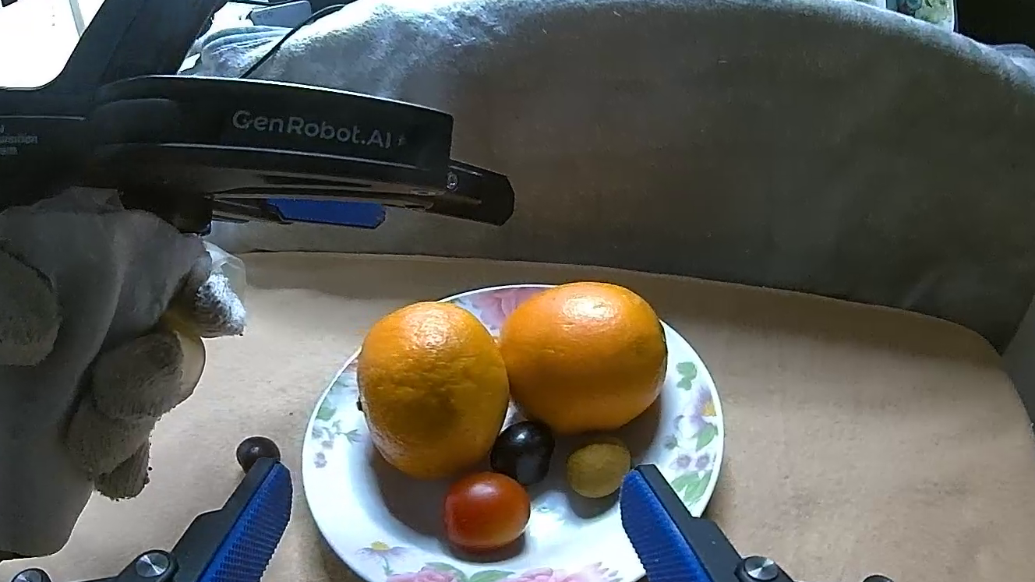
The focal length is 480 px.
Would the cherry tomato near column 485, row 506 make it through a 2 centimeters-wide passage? nope
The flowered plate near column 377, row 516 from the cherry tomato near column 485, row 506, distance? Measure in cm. It comes to 4.8 centimeters.
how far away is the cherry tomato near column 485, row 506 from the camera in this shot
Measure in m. It's 0.167 meters away.
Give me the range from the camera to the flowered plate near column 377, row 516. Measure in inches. Approximately 7.3 inches.
